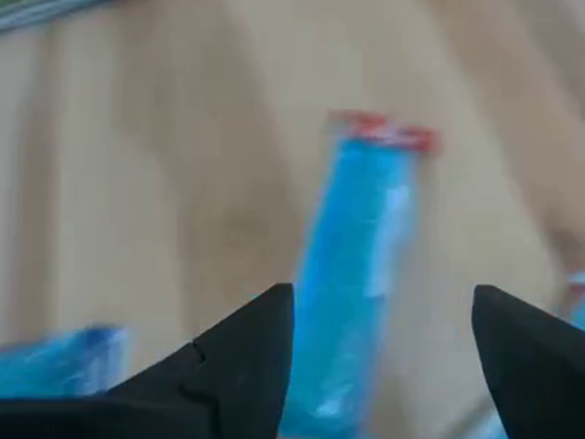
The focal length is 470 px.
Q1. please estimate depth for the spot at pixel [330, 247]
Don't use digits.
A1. Fifteen centimetres.

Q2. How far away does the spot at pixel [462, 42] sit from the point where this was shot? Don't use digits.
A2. Twenty-two centimetres.

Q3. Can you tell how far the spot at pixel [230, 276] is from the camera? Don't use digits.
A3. Seventeen centimetres.

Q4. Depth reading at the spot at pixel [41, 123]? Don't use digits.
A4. Twenty-one centimetres.

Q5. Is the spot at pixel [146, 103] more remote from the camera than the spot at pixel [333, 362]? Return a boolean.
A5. True

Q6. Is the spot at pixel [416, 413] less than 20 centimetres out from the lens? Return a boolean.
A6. True

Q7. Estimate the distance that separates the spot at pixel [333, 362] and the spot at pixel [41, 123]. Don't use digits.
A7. Sixteen centimetres.

